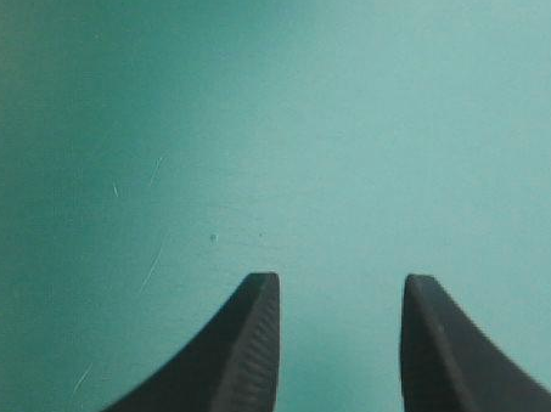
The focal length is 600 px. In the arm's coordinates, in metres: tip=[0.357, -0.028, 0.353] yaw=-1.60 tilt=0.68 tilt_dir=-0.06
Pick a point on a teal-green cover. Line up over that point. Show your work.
Teal-green cover: at (344, 95)
Where the gripper would land: (318, 344)
Error right in the picture ~ 0.014 m
Error up in the picture ~ 0.171 m
Picture right, in the arm's axes = (cos(yaw), sin(yaw)) = (cos(-1.60), sin(-1.60)) = (-0.029, -1.000)
Picture up, in the arm's axes = (-sin(yaw), cos(yaw)) = (1.000, -0.029)
Move = error right * picture right + error up * picture up = 0.014 * (-0.029, -1.000) + 0.171 * (1.000, -0.029) = (0.171, -0.019) m
New position = tip + move = (0.357, -0.028) + (0.171, -0.019) = (0.528, -0.047) m
Length of the move = sqrt(0.171**2 + (-0.019)**2) = 0.172 m
Lined up before moving (within 0.02 m)? 0.172 >= 0.02, so no
